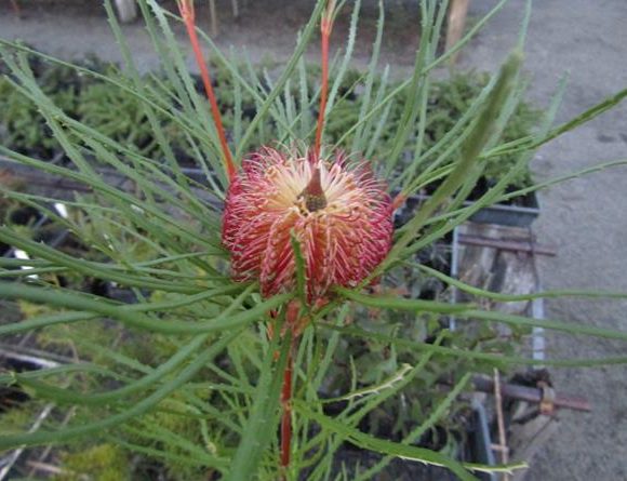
distance from camera to the red flower bract (cm) = 41.4
depth at the flower center (cm) = 38.7
estimated depth of the plant stem @ [287, 413] (cm) = 49.7
the point at [312, 234] depth estimate (cm) = 41.4
real distance the flower center @ [315, 192] to the red flower bract @ [307, 215] (cm) = 2.9
the point at [209, 136] camera distance (cm) = 46.4
measured depth of the point at [374, 224] (cm) = 43.8
the point at [337, 178] observed depth (cm) = 45.0
